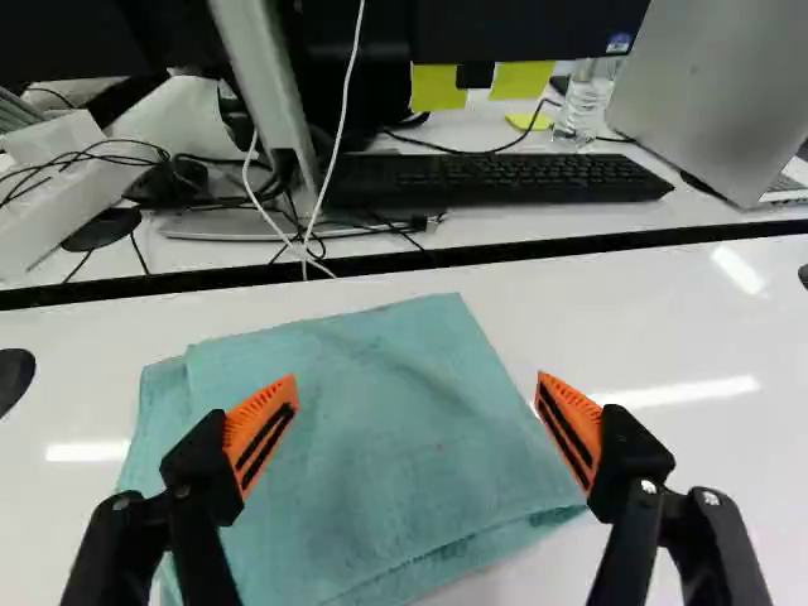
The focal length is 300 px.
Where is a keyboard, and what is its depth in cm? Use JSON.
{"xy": [493, 179], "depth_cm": 37.5}
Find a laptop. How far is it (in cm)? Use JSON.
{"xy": [720, 100], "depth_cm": 37.0}
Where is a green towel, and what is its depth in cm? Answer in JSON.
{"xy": [378, 368], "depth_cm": 22.2}
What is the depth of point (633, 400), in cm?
22.5
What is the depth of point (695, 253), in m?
0.336
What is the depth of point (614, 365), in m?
0.245
